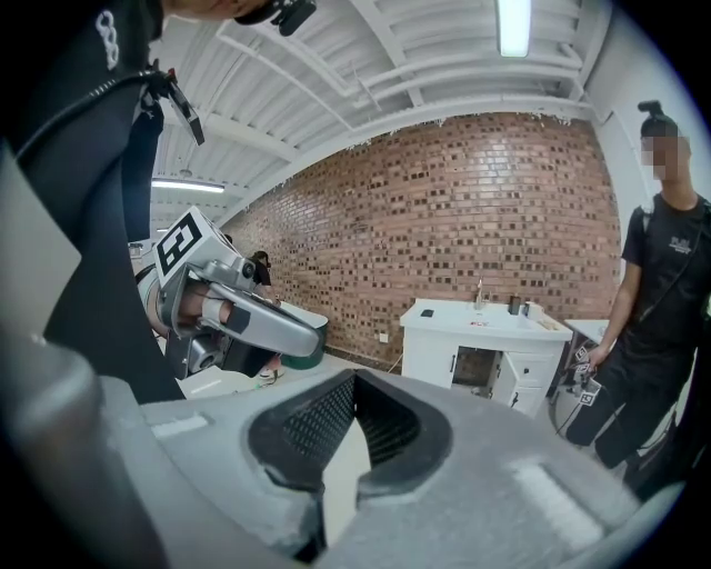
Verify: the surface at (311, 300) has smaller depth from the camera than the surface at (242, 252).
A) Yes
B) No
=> A) Yes
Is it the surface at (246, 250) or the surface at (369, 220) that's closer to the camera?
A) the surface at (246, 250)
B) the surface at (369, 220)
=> B) the surface at (369, 220)
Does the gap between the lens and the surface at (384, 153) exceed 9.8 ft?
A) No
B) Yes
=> A) No
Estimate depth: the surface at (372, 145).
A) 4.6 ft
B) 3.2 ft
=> A) 4.6 ft
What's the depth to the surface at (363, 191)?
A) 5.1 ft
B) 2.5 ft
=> A) 5.1 ft
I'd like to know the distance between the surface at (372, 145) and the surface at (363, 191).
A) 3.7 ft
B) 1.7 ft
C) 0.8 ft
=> B) 1.7 ft
